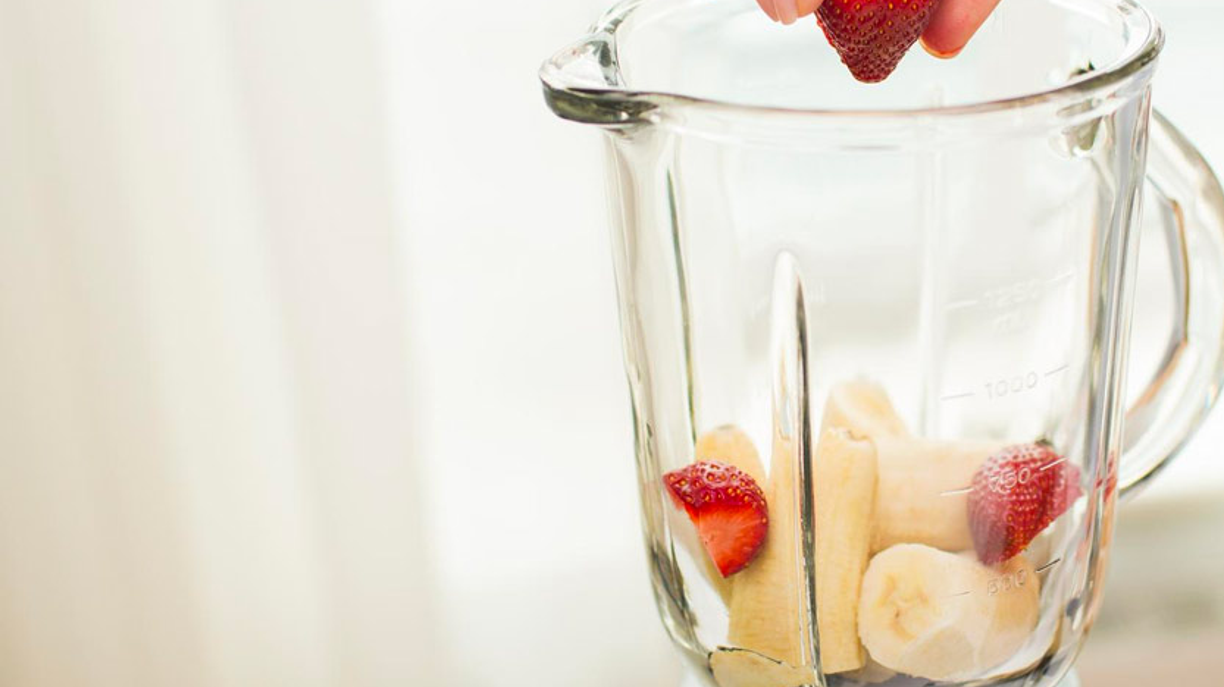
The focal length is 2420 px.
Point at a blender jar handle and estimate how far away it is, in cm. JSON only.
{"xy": [1193, 306], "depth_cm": 66.3}
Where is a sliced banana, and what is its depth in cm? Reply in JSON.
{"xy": [782, 573], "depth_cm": 61.9}
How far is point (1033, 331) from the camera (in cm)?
63.2
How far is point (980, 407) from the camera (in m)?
0.643
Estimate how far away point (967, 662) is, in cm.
62.8
